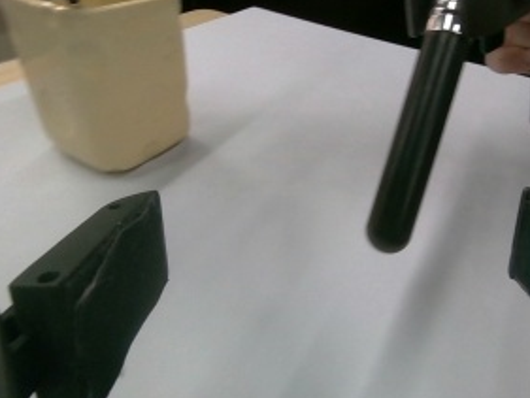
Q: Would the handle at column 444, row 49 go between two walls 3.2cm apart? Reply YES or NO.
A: YES
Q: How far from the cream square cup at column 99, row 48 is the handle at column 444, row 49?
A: 18.0cm
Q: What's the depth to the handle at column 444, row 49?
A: 13.4cm
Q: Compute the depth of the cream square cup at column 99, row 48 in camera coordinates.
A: 21.9cm
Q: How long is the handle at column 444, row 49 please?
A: 7.6cm
